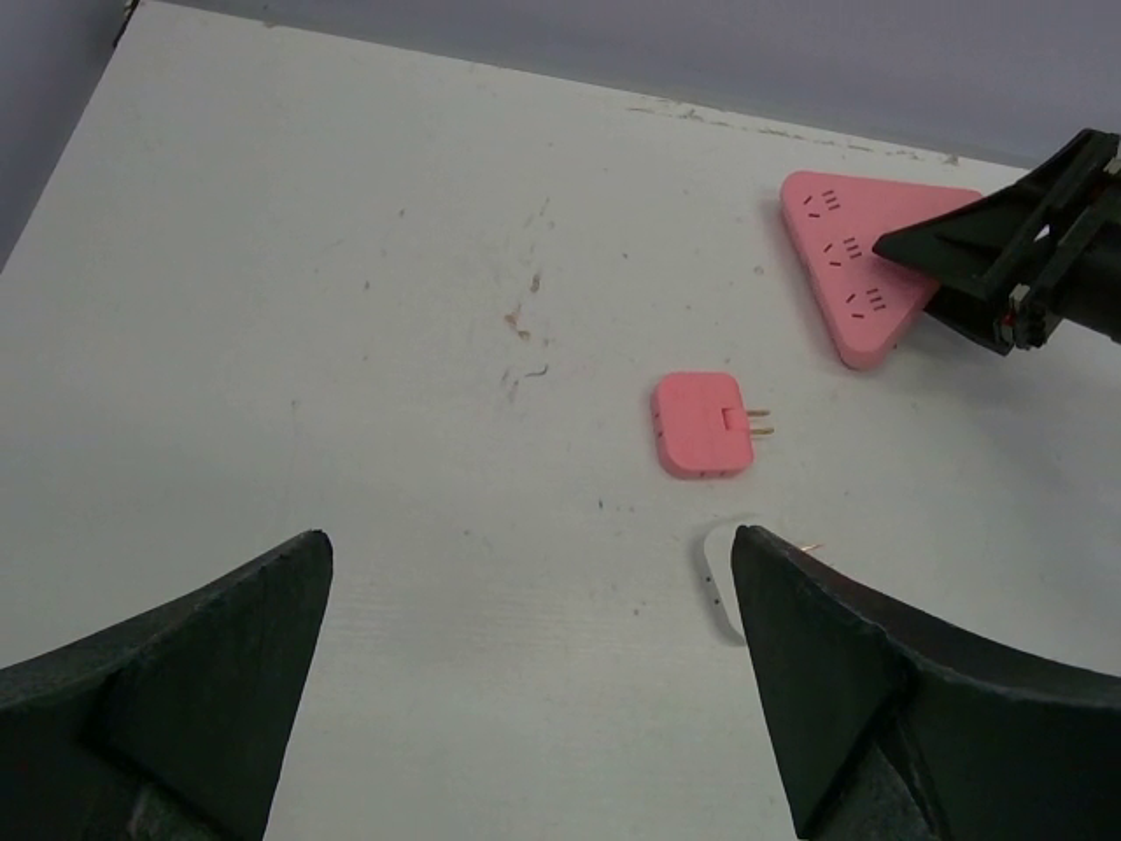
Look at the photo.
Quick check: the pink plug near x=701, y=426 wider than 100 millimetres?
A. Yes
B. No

B. No

